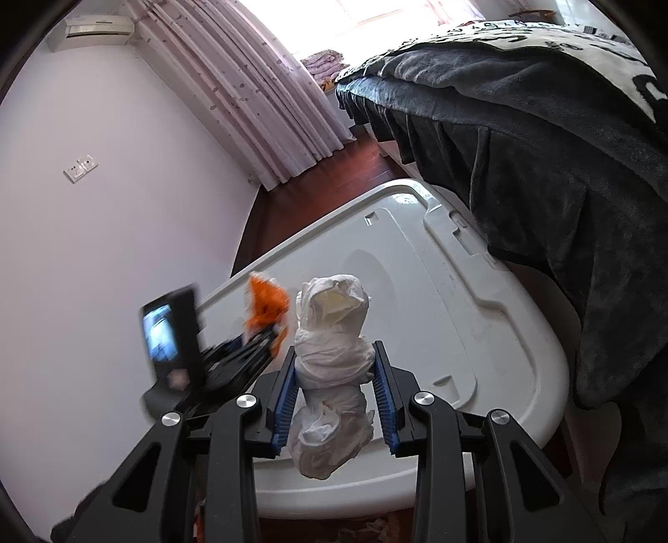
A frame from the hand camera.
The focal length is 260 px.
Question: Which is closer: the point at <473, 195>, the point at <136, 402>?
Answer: the point at <473, 195>

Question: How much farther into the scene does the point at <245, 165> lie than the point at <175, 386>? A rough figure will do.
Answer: 164 cm

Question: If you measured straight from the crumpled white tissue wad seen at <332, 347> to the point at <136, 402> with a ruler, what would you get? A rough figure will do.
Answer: 79 cm

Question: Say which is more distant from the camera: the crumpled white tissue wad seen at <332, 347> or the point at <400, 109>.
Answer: the point at <400, 109>

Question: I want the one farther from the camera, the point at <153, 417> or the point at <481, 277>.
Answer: the point at <481, 277>

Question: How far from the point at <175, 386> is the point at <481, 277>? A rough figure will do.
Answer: 30 cm

